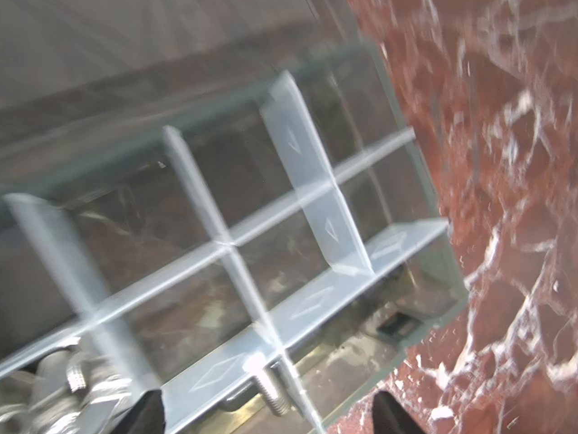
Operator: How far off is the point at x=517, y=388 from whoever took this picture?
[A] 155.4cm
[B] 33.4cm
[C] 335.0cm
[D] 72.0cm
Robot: B
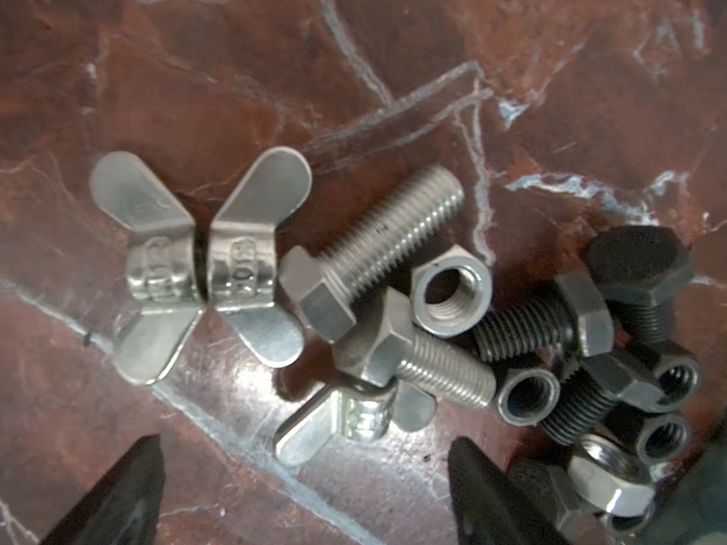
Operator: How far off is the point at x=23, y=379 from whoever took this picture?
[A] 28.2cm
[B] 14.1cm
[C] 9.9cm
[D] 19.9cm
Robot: C
